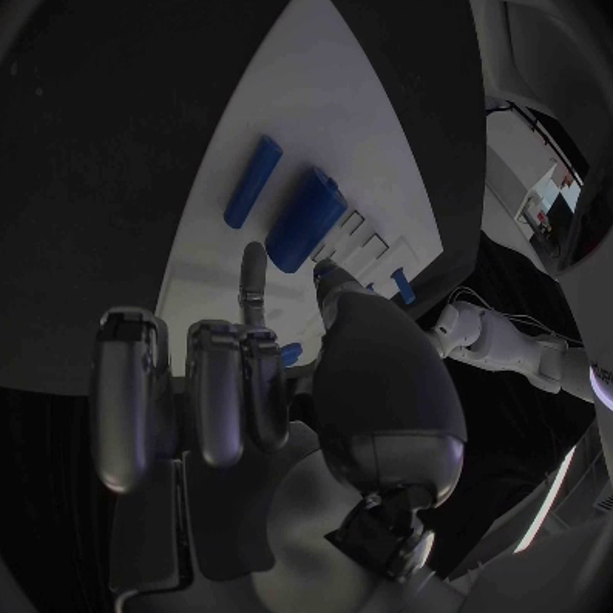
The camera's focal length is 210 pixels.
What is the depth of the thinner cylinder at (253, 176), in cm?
11.2
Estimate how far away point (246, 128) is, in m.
0.100
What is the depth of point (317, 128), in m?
0.113
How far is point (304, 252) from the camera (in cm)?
14.5
